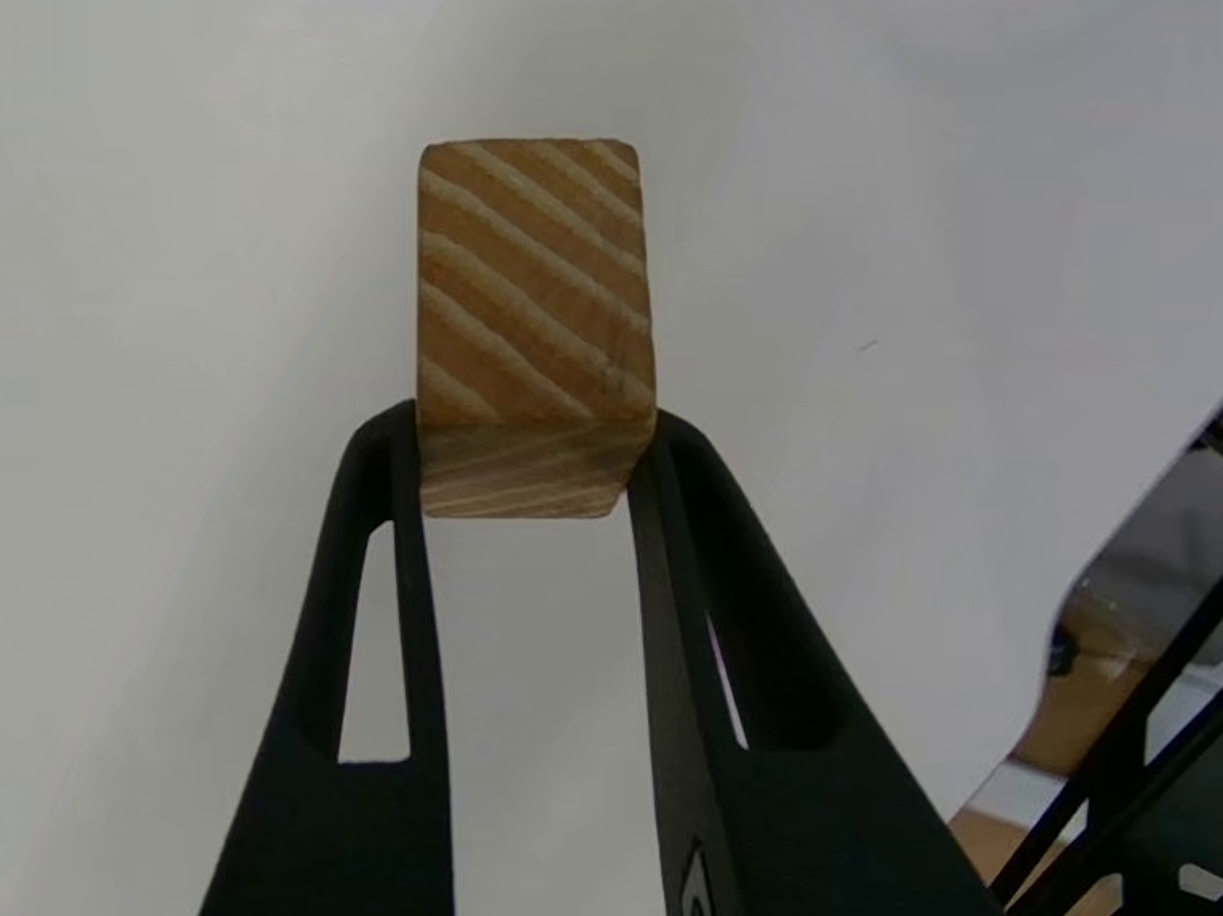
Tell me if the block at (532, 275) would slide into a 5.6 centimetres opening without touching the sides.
Yep.

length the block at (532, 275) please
I'd put the block at (532, 275) at 4.4 centimetres.

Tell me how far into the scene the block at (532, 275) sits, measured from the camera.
That's 11.0 centimetres.

